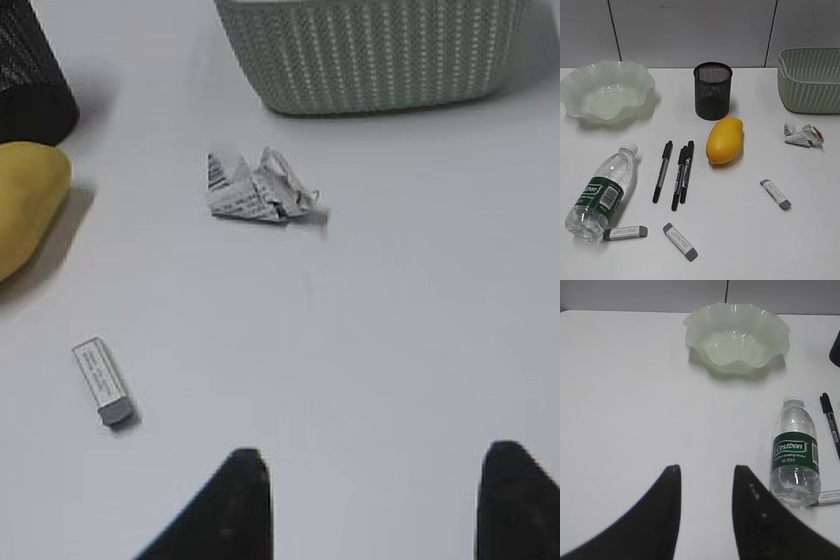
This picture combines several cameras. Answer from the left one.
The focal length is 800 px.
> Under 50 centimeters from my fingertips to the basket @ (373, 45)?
yes
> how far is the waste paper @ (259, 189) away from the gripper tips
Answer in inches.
14.9 inches
